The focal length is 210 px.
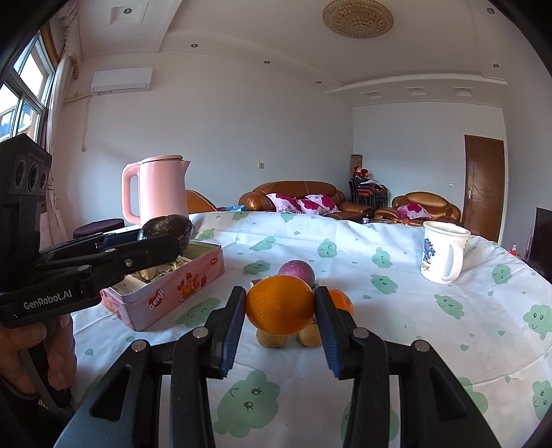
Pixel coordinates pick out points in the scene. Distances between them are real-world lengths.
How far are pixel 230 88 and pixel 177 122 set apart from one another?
3.169 feet

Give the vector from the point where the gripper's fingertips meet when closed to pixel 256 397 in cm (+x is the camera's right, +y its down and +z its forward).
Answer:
(-1.8, 8.9, 0.1)

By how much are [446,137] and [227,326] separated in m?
4.568

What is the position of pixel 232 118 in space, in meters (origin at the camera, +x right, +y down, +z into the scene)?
(-0.651, -1.688, 2.613)

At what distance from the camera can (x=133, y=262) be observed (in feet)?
0.340

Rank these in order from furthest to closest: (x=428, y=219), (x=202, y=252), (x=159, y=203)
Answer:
1. (x=428, y=219)
2. (x=159, y=203)
3. (x=202, y=252)

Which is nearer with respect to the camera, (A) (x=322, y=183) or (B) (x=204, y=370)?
(B) (x=204, y=370)

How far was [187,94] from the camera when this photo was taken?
2.127 metres

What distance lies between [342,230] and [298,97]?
12.207 feet

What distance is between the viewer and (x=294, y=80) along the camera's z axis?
306.7 centimetres

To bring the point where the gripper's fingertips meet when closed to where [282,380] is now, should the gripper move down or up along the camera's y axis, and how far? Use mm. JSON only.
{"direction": "down", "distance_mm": 83}

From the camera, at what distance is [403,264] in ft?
1.250

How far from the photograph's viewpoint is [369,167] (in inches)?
164.98

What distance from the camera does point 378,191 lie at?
379.1cm

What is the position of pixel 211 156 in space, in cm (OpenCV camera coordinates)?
(-89.3, -107.3, 256.9)

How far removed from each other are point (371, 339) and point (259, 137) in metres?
3.290

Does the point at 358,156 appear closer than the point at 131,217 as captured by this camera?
No

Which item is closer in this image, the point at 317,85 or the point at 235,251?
the point at 235,251

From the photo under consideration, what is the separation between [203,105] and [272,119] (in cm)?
116.3

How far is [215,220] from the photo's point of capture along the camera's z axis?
584 mm

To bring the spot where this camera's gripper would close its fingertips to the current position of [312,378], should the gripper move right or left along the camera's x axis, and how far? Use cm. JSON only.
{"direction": "right", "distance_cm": 2.7}

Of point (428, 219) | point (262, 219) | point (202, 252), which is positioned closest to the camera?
point (202, 252)

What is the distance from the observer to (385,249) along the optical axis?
41.6 centimetres

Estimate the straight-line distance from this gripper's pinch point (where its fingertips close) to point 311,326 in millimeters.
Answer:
83

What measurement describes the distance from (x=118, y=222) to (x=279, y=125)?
2.738m

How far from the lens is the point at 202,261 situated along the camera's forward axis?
0.300m

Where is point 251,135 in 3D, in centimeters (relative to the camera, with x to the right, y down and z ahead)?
(-39.9, -150.2, 286.3)
